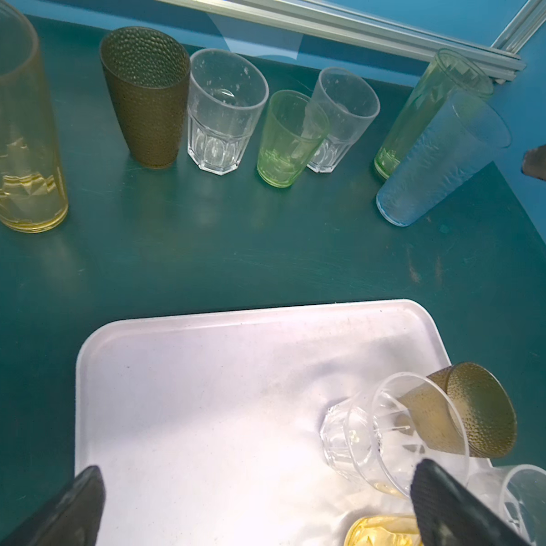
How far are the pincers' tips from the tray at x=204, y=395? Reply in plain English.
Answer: Something like 181 millimeters.
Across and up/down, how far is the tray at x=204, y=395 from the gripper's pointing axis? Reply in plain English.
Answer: Move 44 millimeters left and 101 millimeters down.
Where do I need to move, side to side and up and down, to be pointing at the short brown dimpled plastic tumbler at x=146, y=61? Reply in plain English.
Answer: Just 103 millimeters left and 148 millimeters up.
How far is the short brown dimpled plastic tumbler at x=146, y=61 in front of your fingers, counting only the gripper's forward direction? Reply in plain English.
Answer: About 303 millimeters along the axis.
